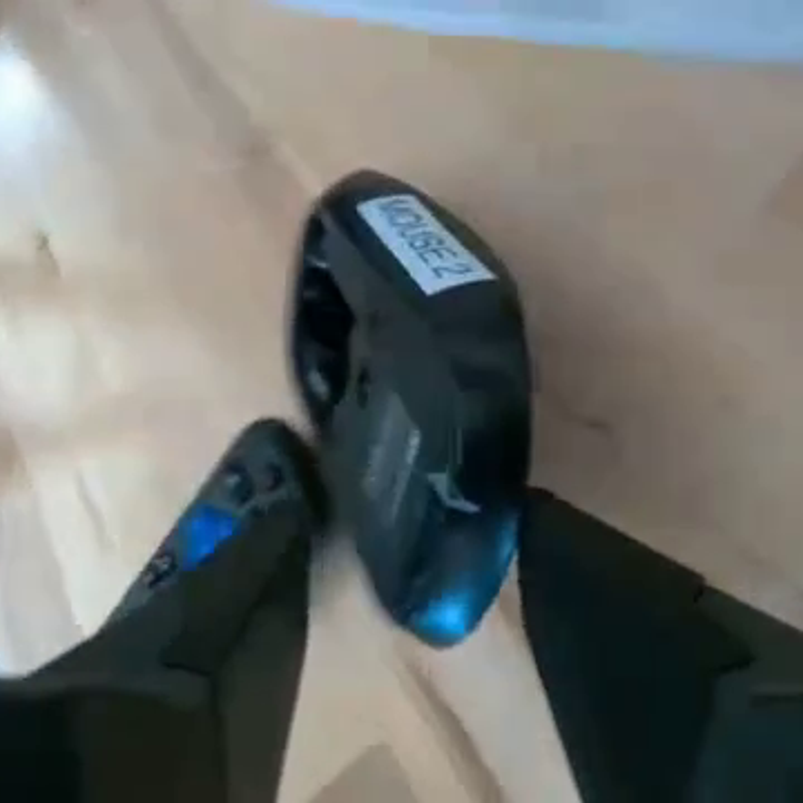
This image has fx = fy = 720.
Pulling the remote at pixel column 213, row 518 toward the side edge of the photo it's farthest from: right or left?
right
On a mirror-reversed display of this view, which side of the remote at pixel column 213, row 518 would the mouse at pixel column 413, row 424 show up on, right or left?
left
